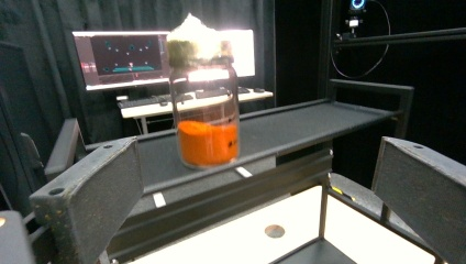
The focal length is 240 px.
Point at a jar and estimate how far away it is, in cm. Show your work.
Position in the image: (202, 79)
Edge pixels: (200, 60), (213, 165)
Apparent span = sqrt((213 - 200)**2 + (165 - 60)**2) = 106 px
Actual span ~ 8.3 cm
Distance = focal length * actual span / apparent span = 240 * 8.3 / 106 = 18.8 cm
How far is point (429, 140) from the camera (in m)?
1.062
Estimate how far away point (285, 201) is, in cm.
66.1
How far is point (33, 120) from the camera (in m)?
1.477
